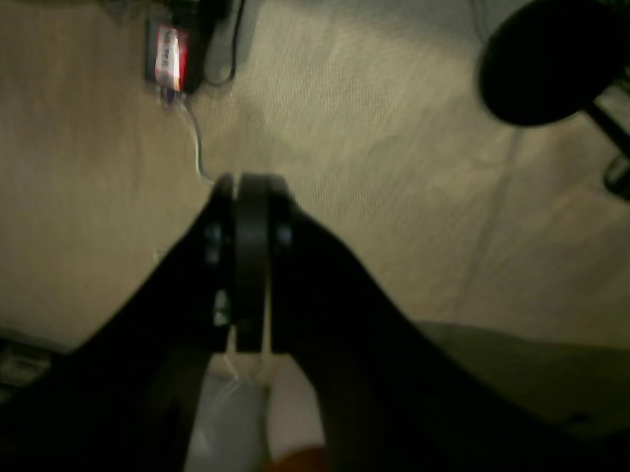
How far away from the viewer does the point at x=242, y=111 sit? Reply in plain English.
In this image, the depth of the point at x=242, y=111 is roughly 28.8 centimeters.
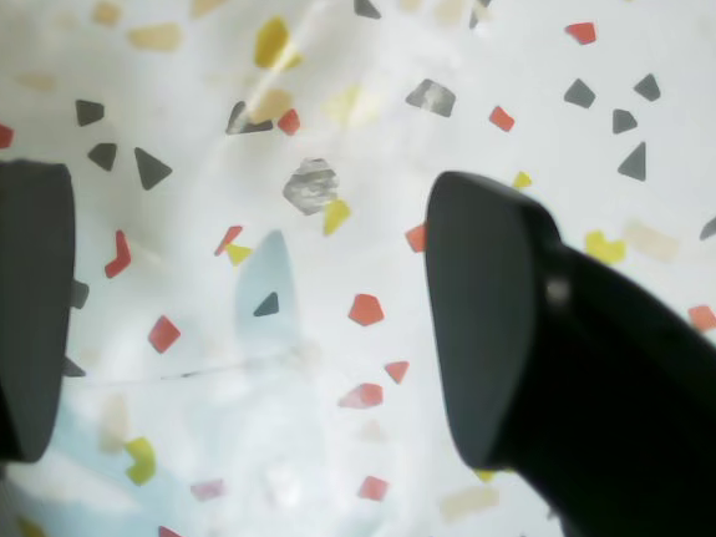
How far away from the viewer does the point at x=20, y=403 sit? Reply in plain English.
In this image, the depth of the point at x=20, y=403 is roughly 8.0 centimeters.
